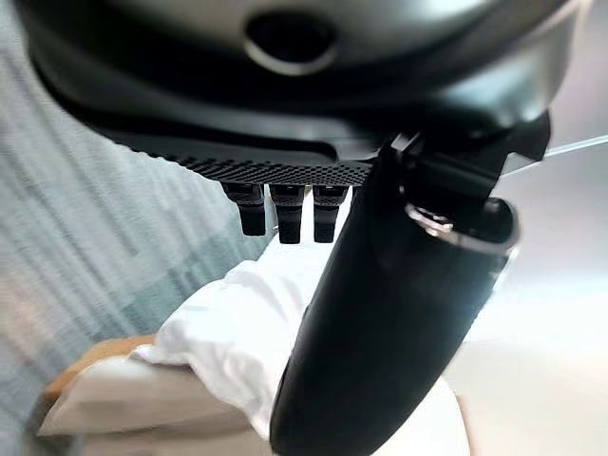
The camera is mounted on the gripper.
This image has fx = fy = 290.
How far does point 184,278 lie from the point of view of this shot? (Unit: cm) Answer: 94.8 cm
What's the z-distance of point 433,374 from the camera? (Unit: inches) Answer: 2.9 in
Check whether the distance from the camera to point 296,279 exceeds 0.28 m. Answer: yes
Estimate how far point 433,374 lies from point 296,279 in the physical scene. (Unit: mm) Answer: 443 mm
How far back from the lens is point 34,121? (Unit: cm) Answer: 64.4 cm
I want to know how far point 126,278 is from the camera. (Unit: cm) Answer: 77.2 cm
